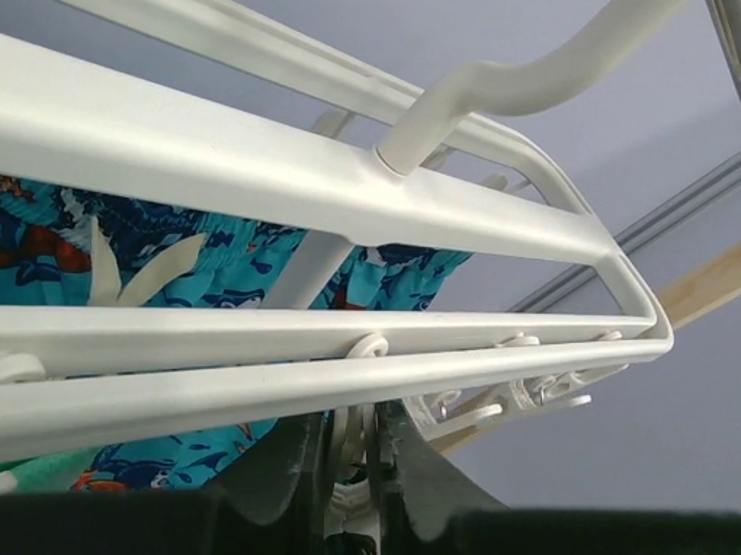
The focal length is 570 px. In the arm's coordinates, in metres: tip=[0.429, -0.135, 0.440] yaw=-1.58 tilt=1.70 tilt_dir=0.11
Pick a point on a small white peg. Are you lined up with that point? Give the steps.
Small white peg: pixel (358, 417)
Going straight down, the gripper lands at: (355, 407)
Offset right in the picture: about -0.010 m
Offset up in the picture: about -0.018 m
Picture right, in the arm's axes = (cos(yaw), sin(yaw)) = (cos(-1.58), sin(-1.58)) = (-0.009, -1.000)
Picture up, in the arm's axes = (-sin(yaw), cos(yaw)) = (1.000, -0.009)
Move = offset right * picture right + offset up * picture up = -0.010 * (-0.009, -1.000) + (-0.018) * (1.000, -0.009) = (-0.018, 0.010) m
New position = tip + move = (0.429, -0.135) + (-0.018, 0.010) = (0.411, -0.125) m
Length of the move = sqrt((-0.018)^2 + 0.010^2) = 0.021 m
Lined up (within 0.02 m)? 0.021 >= 0.02, so no
